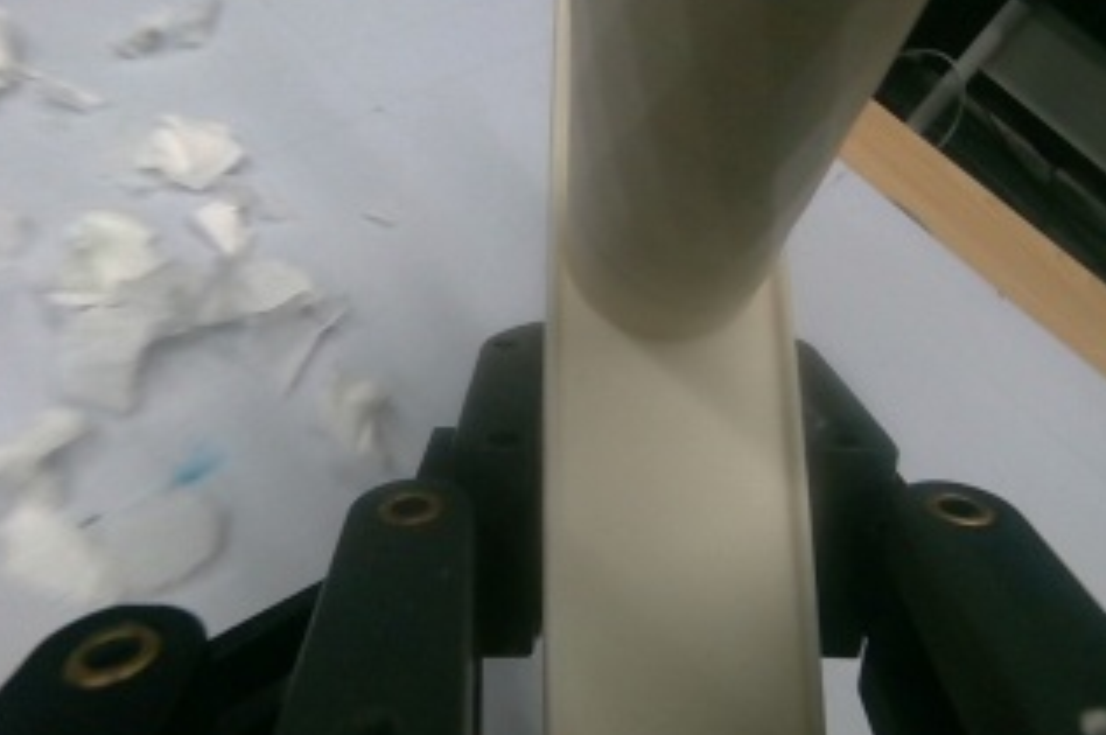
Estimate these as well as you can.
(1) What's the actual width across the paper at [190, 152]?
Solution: That'd be about 1.0 in.
